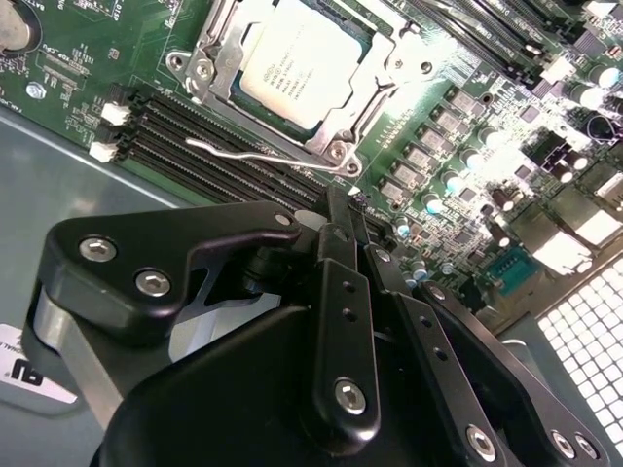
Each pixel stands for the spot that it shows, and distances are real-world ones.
distance between the spot at pixel (207, 19) and the spot at pixel (341, 48) = 5.5 cm
the spot at pixel (341, 48) distance from viewpoint = 15.7 cm
depth of the spot at pixel (531, 400) = 8.6 cm
point-to-point distance the spot at pixel (23, 406)–the spot at pixel (531, 400) = 12.9 cm
